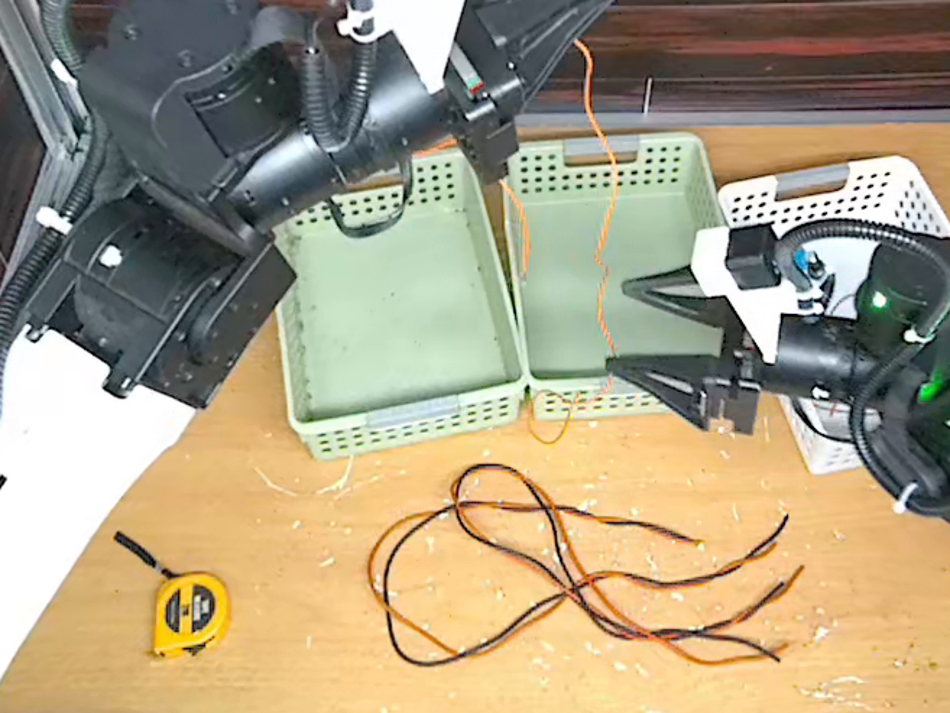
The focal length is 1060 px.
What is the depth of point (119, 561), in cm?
90.4
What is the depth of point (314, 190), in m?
0.46
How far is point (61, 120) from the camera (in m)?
1.24
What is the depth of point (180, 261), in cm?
42.7
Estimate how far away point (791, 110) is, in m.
1.26
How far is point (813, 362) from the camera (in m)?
0.67
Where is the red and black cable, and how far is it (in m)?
(648, 635), 0.857 m
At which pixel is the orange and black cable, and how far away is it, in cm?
(446, 583), 89.4 cm
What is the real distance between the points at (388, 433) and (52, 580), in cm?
52.1
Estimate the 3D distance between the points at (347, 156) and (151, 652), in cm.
58.1
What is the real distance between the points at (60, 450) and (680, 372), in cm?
37.8
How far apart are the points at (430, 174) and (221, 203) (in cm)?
67.6
